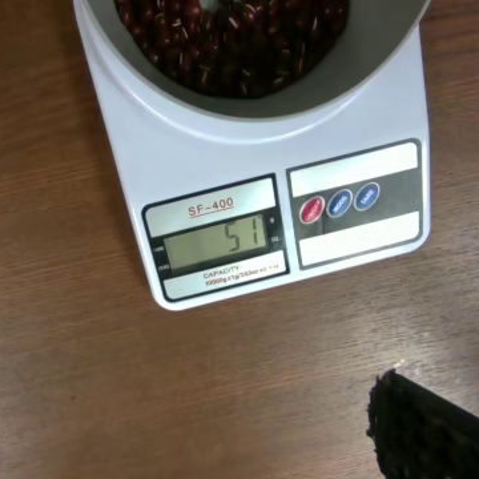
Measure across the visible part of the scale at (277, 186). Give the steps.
Actual size ≈ 15.5 cm
Edge pixels: (115, 155), (429, 151)
Apparent size = √((429 - 115)² + (155 - 151)²) = 314 px
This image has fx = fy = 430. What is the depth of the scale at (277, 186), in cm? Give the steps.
Depth = focal length · actual size / apparent size = 430 · 15.5 / 314 = 21.2 cm
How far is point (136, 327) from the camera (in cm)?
25.1
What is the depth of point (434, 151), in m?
0.236
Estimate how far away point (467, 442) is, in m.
0.069
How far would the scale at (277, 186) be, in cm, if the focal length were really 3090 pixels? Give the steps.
Depth = focal length · actual size / apparent size = 3090 · 15.5 / 314 = 152.5 cm
